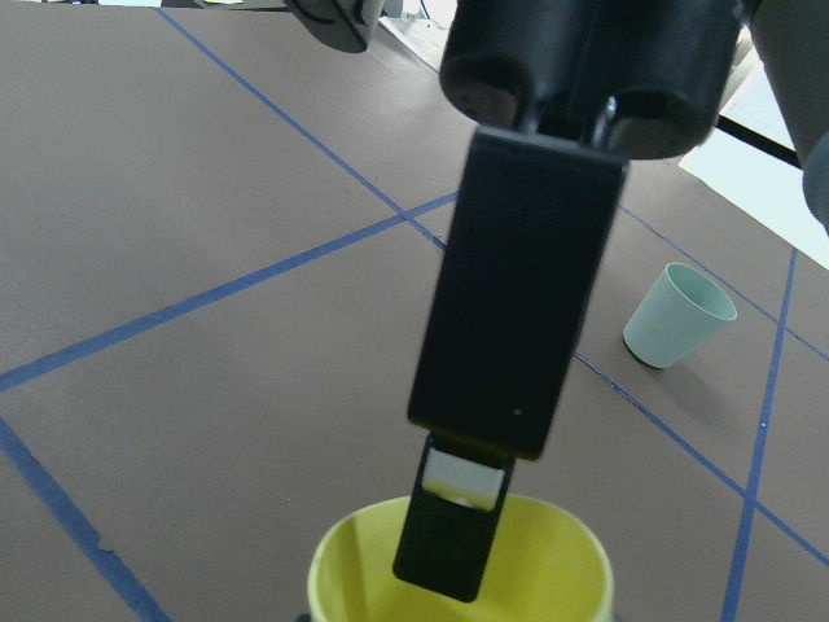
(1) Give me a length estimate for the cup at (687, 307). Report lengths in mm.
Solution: ~105 millimetres
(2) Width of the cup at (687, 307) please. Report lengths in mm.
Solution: ~70 millimetres
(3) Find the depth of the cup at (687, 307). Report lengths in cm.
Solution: ~53.9 centimetres
